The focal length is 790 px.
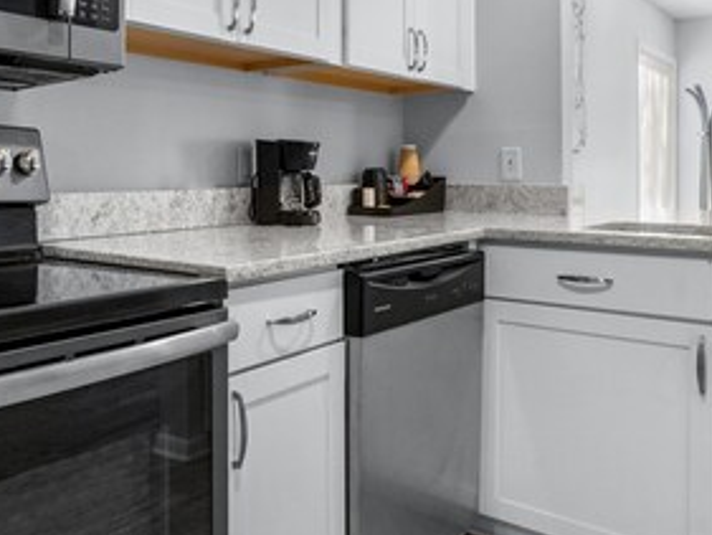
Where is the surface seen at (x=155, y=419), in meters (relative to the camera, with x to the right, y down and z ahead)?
(-0.31, 0.23, 1.24)

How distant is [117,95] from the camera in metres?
1.85

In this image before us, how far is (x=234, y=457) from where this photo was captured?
4.71 ft

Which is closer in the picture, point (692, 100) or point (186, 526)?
point (186, 526)

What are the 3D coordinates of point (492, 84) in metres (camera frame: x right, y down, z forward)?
(0.49, -0.67, 2.86)

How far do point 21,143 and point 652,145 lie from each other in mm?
4765

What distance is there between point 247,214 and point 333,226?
0.25 m

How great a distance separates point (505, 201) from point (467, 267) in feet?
2.63

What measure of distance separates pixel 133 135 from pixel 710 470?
1586 mm

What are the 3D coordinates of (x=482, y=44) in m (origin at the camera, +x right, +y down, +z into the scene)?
(0.46, -0.83, 2.86)

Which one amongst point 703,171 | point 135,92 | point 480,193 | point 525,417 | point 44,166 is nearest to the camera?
point 44,166

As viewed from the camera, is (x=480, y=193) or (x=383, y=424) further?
(x=480, y=193)

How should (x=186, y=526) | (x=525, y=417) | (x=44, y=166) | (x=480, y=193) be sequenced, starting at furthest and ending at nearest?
(x=480, y=193), (x=525, y=417), (x=44, y=166), (x=186, y=526)

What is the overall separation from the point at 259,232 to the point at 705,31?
561 centimetres

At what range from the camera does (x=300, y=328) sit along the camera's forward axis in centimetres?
158

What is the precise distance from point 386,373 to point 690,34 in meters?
5.73

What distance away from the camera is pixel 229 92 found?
2.17 m

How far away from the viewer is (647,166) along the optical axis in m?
5.20

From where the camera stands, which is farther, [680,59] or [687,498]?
[680,59]

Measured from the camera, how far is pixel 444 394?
2.07m

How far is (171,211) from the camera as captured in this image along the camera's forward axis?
199cm

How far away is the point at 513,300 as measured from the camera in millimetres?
2225

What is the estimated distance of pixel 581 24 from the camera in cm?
419
